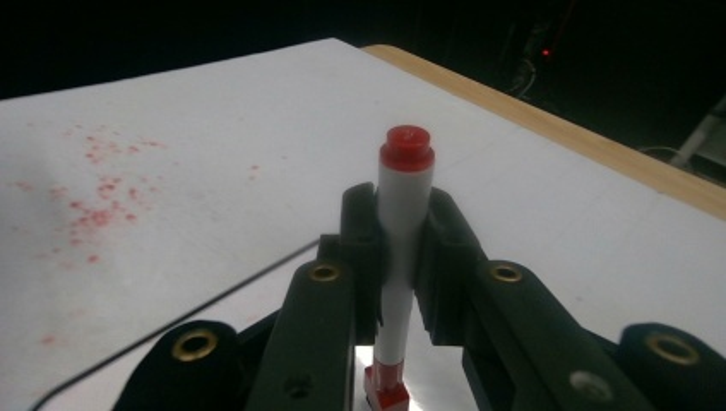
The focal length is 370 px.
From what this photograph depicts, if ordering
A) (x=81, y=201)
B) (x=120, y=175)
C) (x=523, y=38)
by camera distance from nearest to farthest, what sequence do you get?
(x=81, y=201)
(x=120, y=175)
(x=523, y=38)

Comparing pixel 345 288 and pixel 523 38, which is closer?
pixel 345 288

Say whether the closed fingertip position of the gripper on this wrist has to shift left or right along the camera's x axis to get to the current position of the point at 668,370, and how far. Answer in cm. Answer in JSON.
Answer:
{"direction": "right", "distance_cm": 3.4}

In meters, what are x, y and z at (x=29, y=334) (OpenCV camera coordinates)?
(-0.143, 0.056, 0.159)

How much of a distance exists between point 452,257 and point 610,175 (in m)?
0.286

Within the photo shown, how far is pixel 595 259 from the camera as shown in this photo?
0.735 ft

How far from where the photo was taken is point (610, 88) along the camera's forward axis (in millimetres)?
1465

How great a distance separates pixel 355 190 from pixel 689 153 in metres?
1.616

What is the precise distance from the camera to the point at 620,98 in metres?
1.439

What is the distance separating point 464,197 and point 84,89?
340mm

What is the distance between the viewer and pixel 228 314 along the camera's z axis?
0.170 m

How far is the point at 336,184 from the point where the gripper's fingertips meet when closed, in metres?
0.149

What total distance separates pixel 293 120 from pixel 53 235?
18.2cm

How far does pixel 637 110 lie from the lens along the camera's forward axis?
54.79 inches

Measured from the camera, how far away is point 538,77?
167.6 cm

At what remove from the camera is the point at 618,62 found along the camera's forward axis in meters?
1.420

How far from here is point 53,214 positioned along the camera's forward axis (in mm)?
213

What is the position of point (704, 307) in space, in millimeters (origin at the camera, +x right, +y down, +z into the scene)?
(188, 56, 203)

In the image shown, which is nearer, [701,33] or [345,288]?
[345,288]

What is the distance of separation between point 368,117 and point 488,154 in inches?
4.27

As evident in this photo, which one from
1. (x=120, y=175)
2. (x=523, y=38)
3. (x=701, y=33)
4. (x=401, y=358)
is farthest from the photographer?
(x=523, y=38)

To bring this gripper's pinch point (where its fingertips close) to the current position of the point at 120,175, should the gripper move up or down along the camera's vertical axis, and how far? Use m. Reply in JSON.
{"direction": "up", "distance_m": 0.026}

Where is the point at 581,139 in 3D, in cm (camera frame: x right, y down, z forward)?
(22.1, -6.6, 37.4)

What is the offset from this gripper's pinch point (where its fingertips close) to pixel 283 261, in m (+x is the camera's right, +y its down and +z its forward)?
(-0.051, 0.024, 0.088)

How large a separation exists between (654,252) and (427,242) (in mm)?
226

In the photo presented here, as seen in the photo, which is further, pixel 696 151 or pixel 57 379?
pixel 696 151

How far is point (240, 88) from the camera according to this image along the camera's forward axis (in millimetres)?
356
